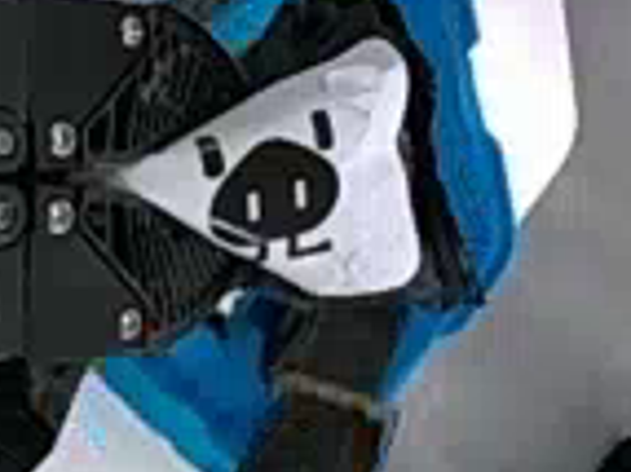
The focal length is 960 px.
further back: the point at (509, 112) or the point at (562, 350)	the point at (562, 350)
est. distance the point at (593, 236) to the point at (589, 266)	0.16 m
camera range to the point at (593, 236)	3.35 m
